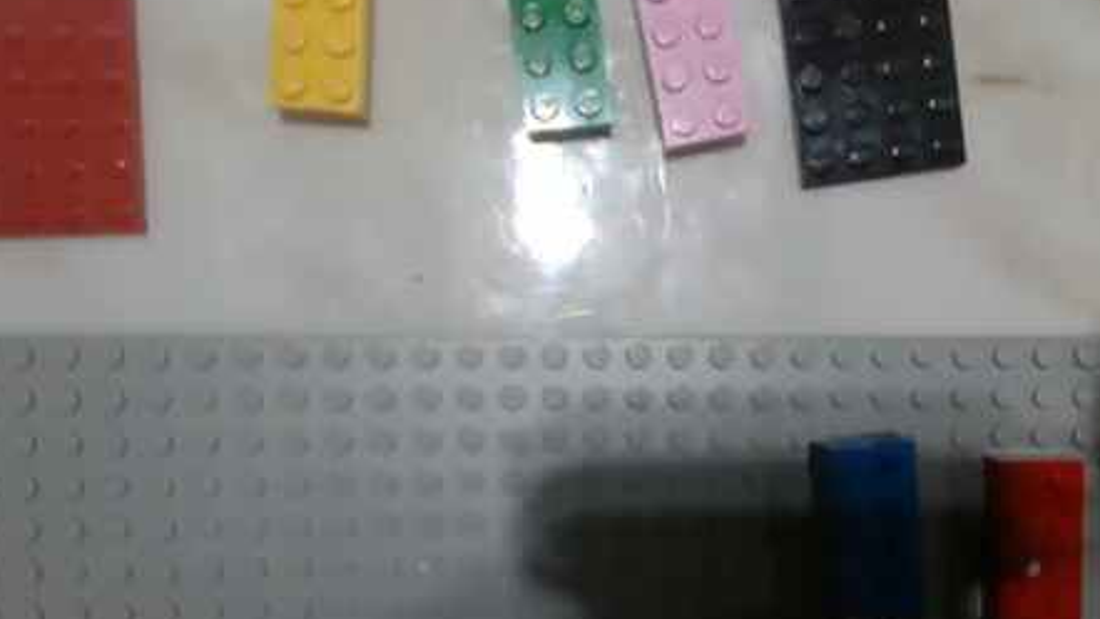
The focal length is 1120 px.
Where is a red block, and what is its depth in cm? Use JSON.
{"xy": [46, 88], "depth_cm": 20.1}
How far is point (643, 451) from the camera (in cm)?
21.6
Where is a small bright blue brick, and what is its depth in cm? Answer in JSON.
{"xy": [864, 466], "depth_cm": 18.0}
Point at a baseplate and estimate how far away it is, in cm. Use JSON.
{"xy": [255, 560], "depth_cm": 21.1}
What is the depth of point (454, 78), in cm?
21.0
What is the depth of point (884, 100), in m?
0.21
